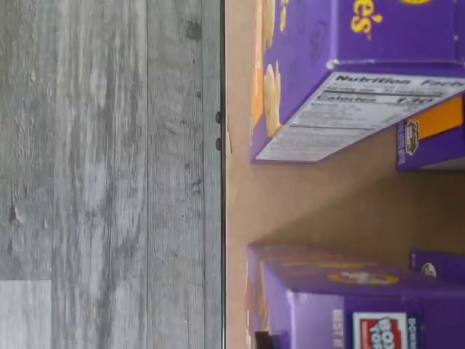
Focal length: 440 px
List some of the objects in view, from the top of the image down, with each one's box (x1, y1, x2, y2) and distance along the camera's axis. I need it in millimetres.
1. purple cracker box: [251, 0, 465, 162]; 115 mm
2. purple cracker box: [411, 250, 465, 285]; 266 mm

